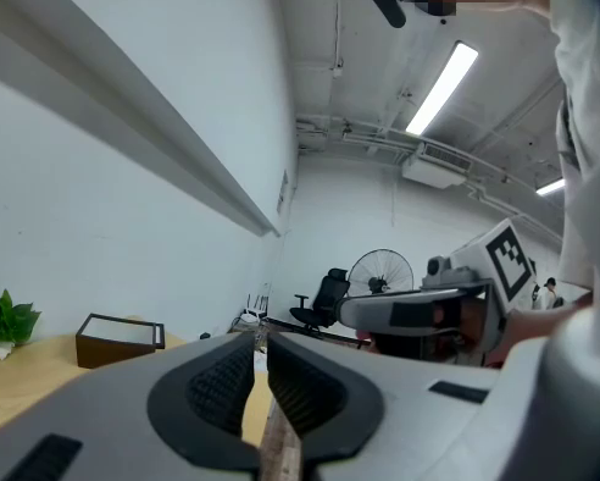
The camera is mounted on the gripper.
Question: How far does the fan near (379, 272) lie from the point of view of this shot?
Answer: approximately 2.08 m

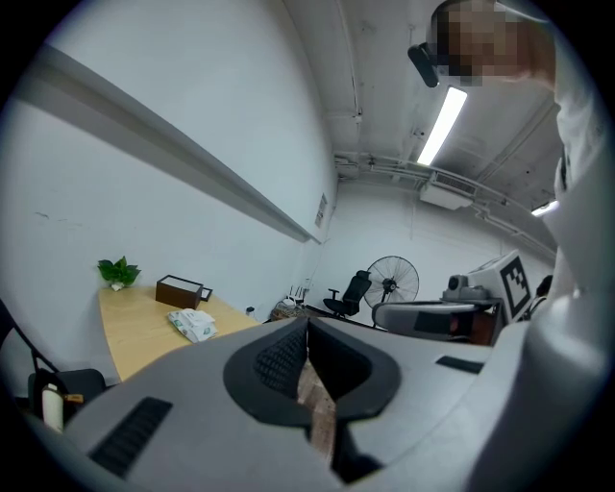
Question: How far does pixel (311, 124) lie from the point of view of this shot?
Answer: approximately 1.45 m

